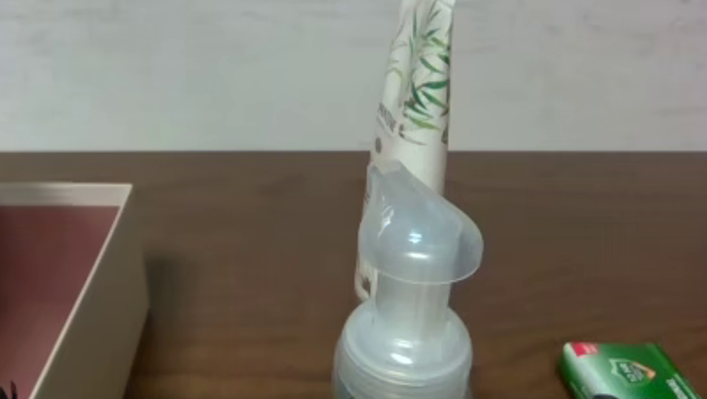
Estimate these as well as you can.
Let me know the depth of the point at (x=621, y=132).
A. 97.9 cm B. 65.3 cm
B
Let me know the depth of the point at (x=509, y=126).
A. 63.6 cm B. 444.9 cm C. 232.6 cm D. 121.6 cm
A
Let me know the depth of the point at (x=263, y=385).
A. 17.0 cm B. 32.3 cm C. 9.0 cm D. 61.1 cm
B
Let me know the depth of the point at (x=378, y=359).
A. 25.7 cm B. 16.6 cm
B
